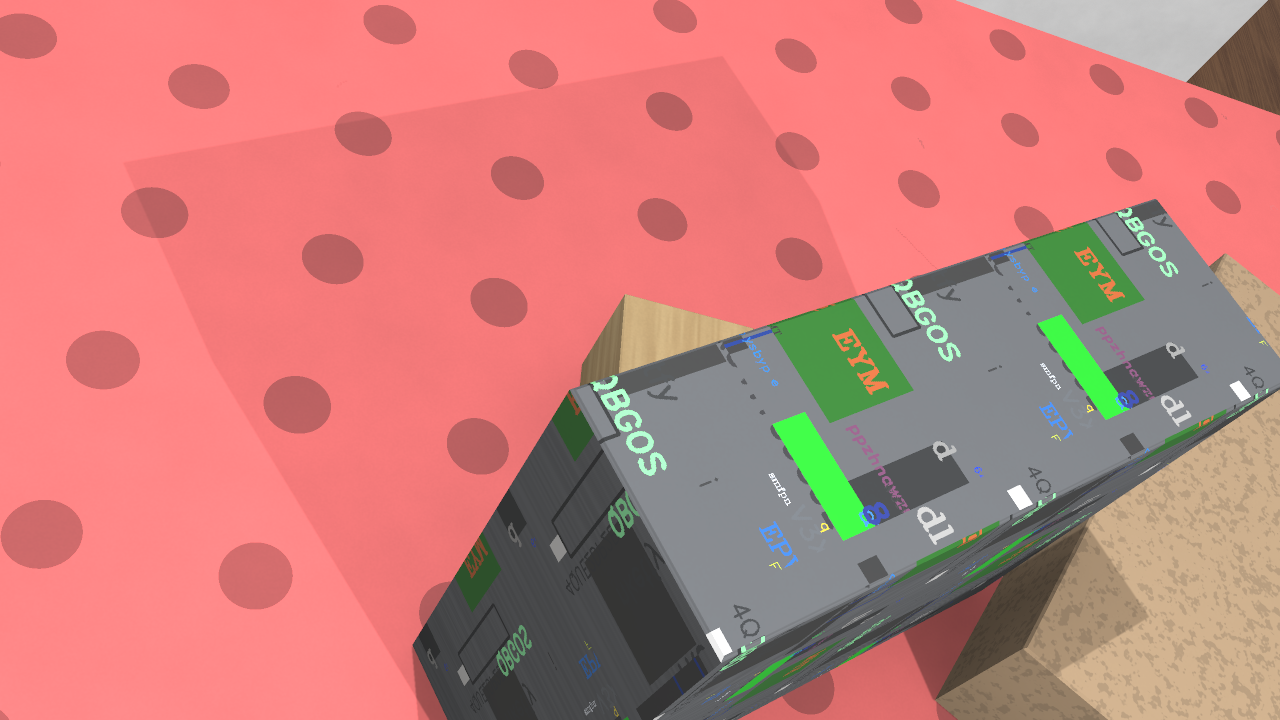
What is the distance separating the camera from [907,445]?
27.1 cm

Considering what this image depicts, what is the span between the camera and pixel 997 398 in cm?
28.8

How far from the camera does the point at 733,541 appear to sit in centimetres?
24.4

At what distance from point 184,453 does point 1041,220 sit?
367 millimetres

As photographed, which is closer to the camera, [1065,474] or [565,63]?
[1065,474]

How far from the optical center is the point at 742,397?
0.861 ft

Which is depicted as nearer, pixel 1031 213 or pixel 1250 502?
pixel 1250 502

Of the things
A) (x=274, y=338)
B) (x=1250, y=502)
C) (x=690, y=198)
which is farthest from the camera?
(x=690, y=198)

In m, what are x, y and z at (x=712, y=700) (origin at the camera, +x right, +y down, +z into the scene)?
(0.016, 0.075, 0.287)

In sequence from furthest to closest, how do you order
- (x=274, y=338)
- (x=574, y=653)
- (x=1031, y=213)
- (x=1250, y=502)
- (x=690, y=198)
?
1. (x=1031, y=213)
2. (x=690, y=198)
3. (x=1250, y=502)
4. (x=274, y=338)
5. (x=574, y=653)

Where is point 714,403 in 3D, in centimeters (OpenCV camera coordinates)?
(1.5, 0.9, 25.9)

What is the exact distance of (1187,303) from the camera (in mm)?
329

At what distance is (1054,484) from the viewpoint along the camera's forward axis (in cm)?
28.0

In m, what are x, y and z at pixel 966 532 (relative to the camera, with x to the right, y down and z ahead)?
(0.066, 0.035, 0.265)

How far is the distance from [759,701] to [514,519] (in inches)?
4.63

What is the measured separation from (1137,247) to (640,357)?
0.465ft

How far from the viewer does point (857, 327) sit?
0.284 meters

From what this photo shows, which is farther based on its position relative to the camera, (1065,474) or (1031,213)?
(1031,213)

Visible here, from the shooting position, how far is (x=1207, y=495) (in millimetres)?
434

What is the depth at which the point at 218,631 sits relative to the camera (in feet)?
1.139

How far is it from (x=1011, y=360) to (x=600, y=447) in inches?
4.16

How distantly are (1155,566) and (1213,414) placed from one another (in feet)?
0.377

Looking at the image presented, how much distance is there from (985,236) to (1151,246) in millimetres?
207
